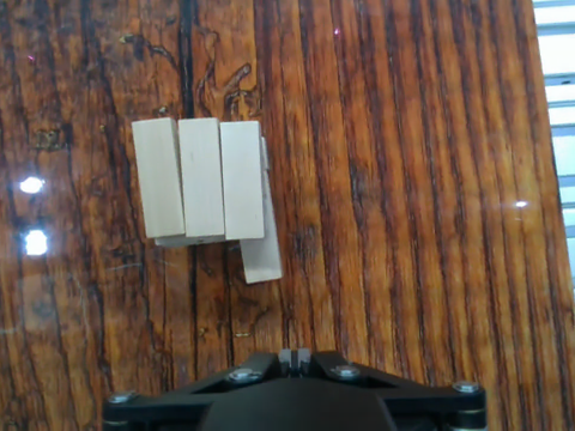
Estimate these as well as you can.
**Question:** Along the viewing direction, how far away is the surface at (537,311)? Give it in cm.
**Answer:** Approximately 42 cm.

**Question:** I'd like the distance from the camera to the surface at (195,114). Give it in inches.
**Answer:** Approximately 17 in.

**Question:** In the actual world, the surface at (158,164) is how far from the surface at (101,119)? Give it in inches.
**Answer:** Approximately 5 in.

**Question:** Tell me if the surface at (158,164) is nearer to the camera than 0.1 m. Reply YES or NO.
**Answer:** NO.

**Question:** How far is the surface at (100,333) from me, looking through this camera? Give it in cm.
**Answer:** Approximately 44 cm.

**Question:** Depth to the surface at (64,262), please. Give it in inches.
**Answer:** Approximately 17 in.

